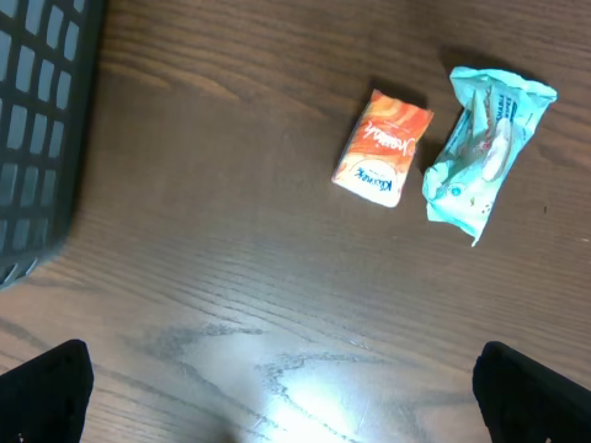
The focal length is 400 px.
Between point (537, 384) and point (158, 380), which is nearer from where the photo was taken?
point (537, 384)

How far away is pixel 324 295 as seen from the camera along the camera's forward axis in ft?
1.071

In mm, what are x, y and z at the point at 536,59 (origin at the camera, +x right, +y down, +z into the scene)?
(186, -125, 313)

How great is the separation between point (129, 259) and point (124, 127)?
0.112m

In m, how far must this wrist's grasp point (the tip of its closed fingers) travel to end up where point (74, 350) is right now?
0.046

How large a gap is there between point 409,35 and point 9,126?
290mm

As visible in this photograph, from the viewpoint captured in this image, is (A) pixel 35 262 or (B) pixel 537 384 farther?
(A) pixel 35 262

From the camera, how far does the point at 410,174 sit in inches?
12.61

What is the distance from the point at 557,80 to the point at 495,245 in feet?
0.443

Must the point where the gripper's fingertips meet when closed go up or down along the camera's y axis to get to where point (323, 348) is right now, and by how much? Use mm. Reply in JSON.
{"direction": "down", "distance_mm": 70}

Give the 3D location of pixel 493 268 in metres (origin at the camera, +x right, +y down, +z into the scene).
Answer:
(0.155, 0.037, 0.318)

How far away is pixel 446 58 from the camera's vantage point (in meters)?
0.317

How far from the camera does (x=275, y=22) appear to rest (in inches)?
12.79

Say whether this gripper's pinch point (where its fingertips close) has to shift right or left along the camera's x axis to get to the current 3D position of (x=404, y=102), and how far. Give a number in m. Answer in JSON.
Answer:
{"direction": "right", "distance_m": 0.082}

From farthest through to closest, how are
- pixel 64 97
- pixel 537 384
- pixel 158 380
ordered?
pixel 158 380
pixel 64 97
pixel 537 384

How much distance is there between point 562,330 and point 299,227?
219 mm

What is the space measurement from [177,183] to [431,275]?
22.0cm

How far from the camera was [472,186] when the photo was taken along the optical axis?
27.8 centimetres

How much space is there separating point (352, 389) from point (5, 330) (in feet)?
1.013

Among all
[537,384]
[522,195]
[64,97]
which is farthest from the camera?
[522,195]

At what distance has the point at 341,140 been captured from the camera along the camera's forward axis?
323 mm

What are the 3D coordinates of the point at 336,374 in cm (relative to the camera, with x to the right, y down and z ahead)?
(3.3, 12.5, 32.7)

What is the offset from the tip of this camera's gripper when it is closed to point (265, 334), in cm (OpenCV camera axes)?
(-2.1, 5.9, 23.5)

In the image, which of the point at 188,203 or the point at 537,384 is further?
the point at 188,203

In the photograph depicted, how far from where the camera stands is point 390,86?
1.050 feet

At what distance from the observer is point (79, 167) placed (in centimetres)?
33.7

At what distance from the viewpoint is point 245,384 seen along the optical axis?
0.332 meters
